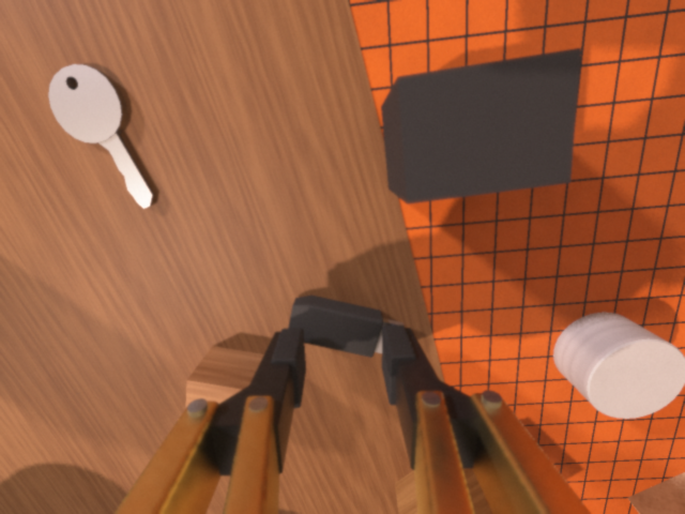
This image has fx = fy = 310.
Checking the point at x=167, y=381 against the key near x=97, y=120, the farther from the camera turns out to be the point at x=167, y=381.
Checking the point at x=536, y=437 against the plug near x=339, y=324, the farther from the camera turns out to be the point at x=536, y=437.
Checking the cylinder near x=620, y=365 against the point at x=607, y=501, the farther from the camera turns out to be the point at x=607, y=501.
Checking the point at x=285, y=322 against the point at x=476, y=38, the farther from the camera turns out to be the point at x=285, y=322.
